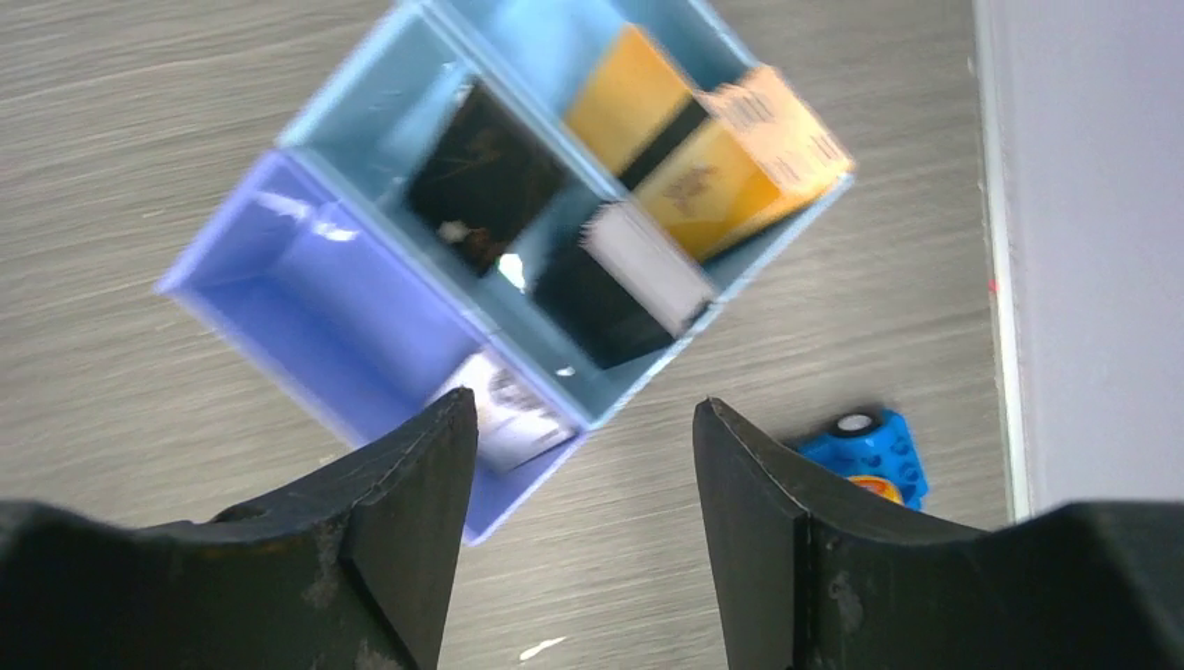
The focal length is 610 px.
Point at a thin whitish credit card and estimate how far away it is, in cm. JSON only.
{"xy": [524, 429], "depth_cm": 27.6}
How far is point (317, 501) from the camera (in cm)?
7.8
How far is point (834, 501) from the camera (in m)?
0.079
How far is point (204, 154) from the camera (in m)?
0.302
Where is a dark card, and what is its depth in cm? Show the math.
Location: (486, 182)
Opposite edges: (438, 142), (529, 223)
Apparent size = sqrt((529 - 438)^2 + (223 - 142)^2) = 122 px
True size: about 5.0 cm
Depth = focal length * true size / apparent size = 610 * 5.0 / 122 = 25.0 cm
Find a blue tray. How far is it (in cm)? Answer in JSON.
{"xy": [314, 272], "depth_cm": 31.2}
